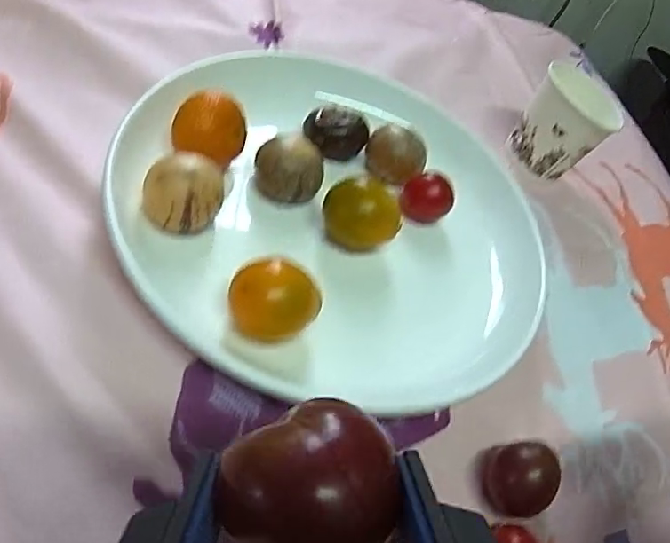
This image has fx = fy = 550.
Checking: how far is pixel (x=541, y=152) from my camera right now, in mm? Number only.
398
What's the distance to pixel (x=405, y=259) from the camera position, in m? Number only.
0.321
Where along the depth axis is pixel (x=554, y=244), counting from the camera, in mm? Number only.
384
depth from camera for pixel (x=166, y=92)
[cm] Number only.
30.1
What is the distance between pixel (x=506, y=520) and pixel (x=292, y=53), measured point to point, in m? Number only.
0.322
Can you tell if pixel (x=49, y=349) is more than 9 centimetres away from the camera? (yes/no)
Yes
